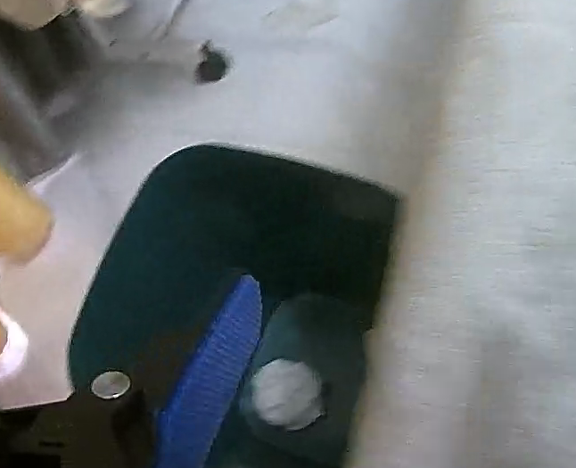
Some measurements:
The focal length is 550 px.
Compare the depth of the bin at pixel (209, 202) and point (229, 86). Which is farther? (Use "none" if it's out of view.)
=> point (229, 86)
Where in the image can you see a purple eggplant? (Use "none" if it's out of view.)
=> none
